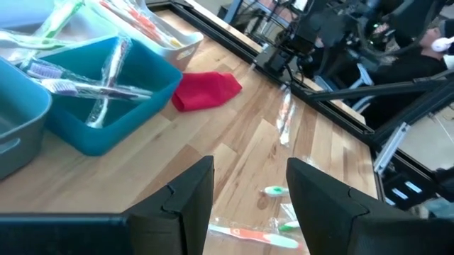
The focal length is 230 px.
[request] Along the approach axis, how far is the teal bin seen at (113,92) ahead of the jaws (centimetres)? Don't use digits.
[reply] twenty-one centimetres
[request] How far is the teal bin seen at (113,92) displaced sideways from the gripper fingers (centimetres)? Don't use digits.
[reply] left: seventeen centimetres
